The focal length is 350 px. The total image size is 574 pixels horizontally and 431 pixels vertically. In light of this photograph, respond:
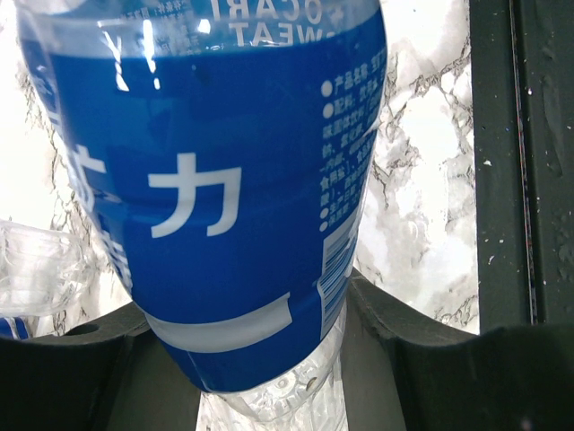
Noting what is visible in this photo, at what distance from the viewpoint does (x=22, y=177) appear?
0.31m

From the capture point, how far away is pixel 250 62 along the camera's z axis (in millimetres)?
46

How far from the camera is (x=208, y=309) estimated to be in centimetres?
6.1

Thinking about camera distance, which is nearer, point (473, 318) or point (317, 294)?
point (317, 294)

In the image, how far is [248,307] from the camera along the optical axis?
0.207 ft

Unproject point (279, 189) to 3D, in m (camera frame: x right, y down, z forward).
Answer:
(-0.002, -0.005, 0.055)

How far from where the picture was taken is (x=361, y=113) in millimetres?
61

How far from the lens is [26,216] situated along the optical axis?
11.77 inches

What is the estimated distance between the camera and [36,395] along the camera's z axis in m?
0.05

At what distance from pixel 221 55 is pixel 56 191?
31.9 centimetres

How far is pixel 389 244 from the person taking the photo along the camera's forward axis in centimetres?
24.6

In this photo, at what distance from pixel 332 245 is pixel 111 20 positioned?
0.165 feet

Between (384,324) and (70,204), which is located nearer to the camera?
(384,324)

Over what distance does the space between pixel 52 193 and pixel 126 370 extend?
298 millimetres

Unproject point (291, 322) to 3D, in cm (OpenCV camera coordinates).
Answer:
(0.0, 2.1, 7.1)

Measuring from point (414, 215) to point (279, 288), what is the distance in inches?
8.06
